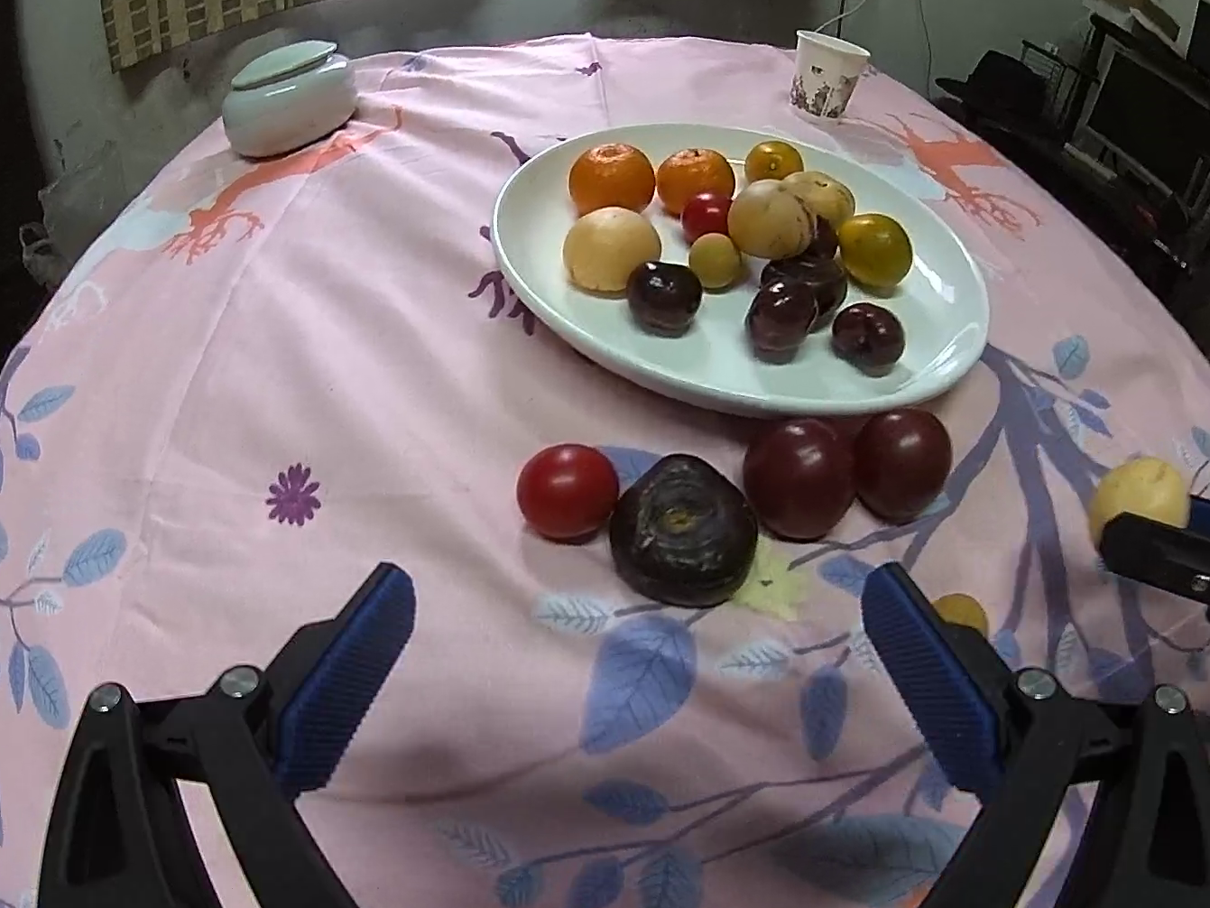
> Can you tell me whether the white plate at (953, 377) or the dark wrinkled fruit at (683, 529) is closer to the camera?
the dark wrinkled fruit
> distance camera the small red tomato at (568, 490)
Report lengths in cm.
16.6 centimetres
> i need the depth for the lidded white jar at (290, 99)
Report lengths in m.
0.359 metres
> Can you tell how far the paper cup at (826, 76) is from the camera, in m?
0.422 metres
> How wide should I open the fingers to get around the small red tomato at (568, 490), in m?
0.032 metres
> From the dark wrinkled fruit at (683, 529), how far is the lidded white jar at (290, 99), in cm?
48.0 centimetres
